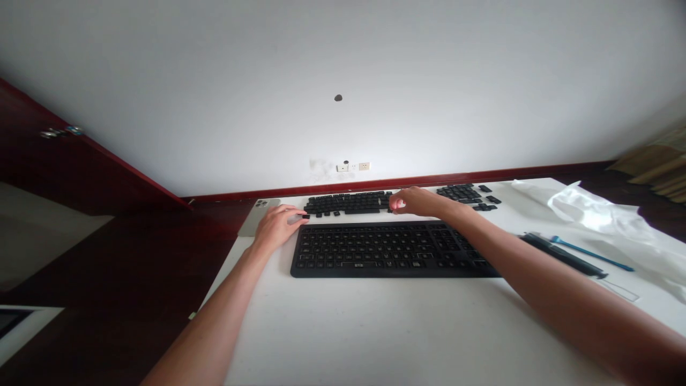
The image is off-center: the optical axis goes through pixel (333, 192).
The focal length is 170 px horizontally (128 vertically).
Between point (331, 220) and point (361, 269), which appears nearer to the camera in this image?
point (361, 269)

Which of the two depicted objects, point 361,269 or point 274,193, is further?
point 274,193

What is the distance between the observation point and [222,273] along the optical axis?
0.357 m

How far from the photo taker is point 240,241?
1.378 ft

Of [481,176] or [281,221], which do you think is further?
[481,176]

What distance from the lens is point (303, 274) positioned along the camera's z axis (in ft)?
1.068

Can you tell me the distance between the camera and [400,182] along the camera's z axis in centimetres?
150.9

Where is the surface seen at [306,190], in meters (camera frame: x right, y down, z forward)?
(-0.264, -0.025, 1.594)

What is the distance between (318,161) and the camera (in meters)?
1.282

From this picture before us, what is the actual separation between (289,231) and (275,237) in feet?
0.134

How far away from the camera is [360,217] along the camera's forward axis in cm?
42.5

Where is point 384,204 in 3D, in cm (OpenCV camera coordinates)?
(14.1, 4.4, 46.3)

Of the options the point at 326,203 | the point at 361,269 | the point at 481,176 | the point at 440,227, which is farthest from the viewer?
the point at 481,176

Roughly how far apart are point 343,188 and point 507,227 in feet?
4.219

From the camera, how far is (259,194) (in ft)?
5.688

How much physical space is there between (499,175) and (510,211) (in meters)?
1.536

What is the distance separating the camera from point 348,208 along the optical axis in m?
0.459

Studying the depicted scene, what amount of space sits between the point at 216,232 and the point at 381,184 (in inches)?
71.67

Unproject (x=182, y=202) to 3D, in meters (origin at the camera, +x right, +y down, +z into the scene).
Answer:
(-1.470, 0.131, 1.605)

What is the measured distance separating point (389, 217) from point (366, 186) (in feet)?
3.900

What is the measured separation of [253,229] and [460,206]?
47.2 cm

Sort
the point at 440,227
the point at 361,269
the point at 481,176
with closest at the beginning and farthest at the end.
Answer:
the point at 361,269 → the point at 440,227 → the point at 481,176

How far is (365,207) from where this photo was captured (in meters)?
0.453
